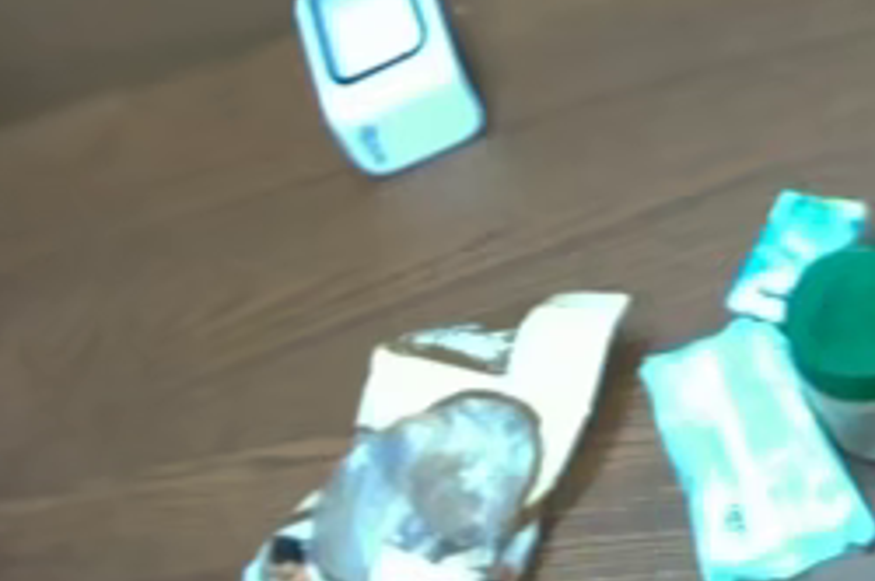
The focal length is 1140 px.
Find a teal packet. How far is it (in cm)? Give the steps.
Position in the image: (782, 516)
Endpoints: (705, 341), (797, 572)
Span in the image = √((797 - 705)² + (572 - 341)²) = 249 px
True span ≈ 11.8 cm
Distance from the camera = focal length × true span / span in the image = 1140 × 11.8 / 249 = 54.0 cm
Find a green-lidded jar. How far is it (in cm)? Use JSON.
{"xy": [866, 323], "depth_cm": 47.0}
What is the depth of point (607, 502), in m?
0.56
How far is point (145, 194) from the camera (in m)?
0.84
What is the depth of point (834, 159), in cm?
62.8
